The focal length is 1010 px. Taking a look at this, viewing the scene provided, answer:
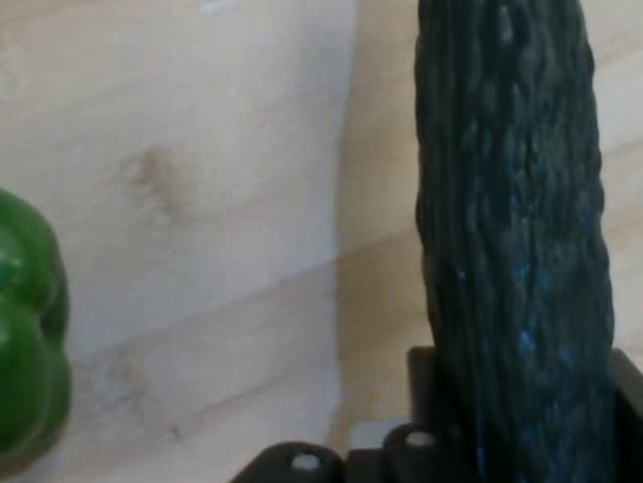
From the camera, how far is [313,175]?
0.909 feet

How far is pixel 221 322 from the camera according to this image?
0.866ft

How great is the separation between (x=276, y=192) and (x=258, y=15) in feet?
0.177

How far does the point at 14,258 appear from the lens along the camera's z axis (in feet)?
0.698

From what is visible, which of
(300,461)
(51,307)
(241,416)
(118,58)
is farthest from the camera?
(118,58)

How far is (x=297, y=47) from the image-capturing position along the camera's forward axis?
11.35 inches

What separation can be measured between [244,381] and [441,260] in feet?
0.367

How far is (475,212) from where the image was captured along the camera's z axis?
155 mm

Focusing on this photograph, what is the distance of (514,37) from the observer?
15.7 centimetres

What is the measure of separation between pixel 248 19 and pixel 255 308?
85mm

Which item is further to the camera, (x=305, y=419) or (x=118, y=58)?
(x=118, y=58)

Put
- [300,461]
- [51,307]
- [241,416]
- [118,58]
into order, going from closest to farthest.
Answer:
[300,461] → [51,307] → [241,416] → [118,58]

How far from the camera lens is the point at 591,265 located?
0.155 meters

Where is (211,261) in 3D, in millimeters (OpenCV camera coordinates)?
(-29, 5, 269)

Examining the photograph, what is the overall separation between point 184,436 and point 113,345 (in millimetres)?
30

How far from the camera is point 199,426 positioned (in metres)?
0.256

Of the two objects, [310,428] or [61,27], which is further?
[61,27]

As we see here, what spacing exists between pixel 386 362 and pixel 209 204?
0.063 m

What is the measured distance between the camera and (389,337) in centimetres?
26.5

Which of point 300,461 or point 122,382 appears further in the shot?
point 122,382

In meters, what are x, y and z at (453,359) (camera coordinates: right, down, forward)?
(0.020, 0.018, 0.157)

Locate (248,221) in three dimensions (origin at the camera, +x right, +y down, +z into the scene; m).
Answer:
(-0.020, -0.005, 0.273)

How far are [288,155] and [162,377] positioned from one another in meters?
0.069
